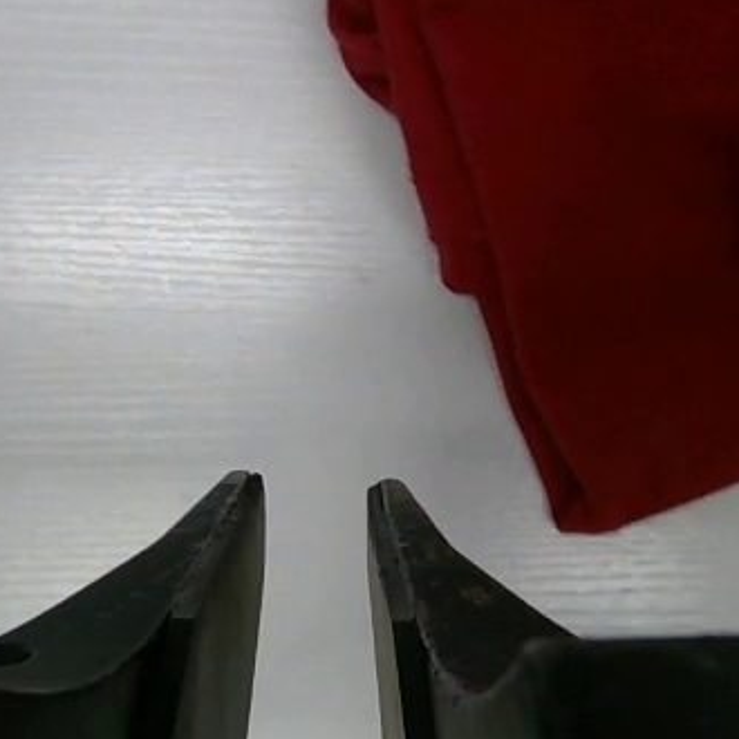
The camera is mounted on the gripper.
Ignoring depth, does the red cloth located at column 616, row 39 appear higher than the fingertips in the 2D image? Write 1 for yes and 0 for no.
1
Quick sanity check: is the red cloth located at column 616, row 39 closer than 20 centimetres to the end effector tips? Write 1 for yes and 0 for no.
1
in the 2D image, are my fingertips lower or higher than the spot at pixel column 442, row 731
higher
